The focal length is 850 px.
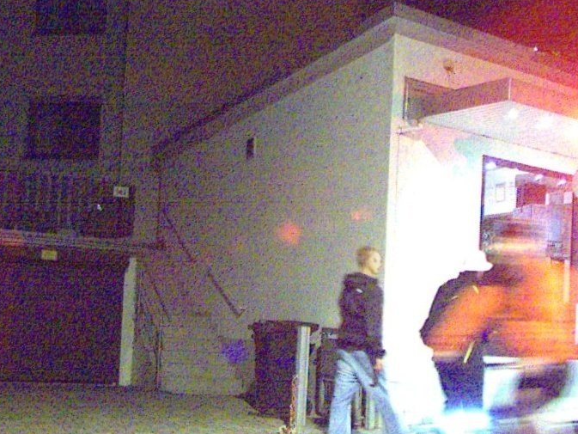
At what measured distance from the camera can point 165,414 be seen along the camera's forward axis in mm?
8750

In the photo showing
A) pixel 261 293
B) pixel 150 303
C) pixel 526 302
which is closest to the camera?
pixel 526 302

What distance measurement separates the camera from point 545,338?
17.9 ft

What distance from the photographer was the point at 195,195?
14.6 metres

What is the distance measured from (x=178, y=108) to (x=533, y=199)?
7.96 metres

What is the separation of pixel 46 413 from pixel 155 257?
24.7 ft

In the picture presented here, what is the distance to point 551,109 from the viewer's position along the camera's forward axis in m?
9.48

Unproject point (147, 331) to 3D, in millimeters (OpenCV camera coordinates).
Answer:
(-2146, 1660, 12678)

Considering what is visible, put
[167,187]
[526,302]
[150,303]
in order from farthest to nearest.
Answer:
1. [167,187]
2. [150,303]
3. [526,302]

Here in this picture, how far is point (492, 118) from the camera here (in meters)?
10.0

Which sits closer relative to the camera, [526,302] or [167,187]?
[526,302]

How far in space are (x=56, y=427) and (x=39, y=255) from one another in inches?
219

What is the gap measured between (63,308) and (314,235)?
15.1ft

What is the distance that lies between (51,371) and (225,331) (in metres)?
2.79

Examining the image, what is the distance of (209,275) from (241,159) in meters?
2.00

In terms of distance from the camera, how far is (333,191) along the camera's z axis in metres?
10.3

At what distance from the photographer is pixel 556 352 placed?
539 cm

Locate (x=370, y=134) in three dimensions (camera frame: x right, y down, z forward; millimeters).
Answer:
(833, -845, 9726)

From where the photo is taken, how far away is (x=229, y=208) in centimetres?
1319

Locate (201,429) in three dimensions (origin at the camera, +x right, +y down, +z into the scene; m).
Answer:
(-0.82, 1.92, 7.88)

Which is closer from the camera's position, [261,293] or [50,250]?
[261,293]

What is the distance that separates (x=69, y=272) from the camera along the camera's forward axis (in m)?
13.1

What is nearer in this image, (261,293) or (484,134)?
(484,134)
